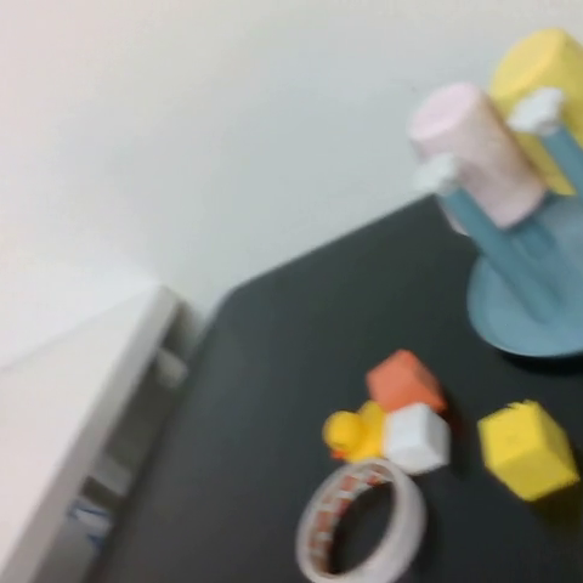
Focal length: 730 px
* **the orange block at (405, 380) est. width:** 5.2 centimeters
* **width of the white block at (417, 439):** 4.4 centimeters
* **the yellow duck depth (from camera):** 52.5 centimeters
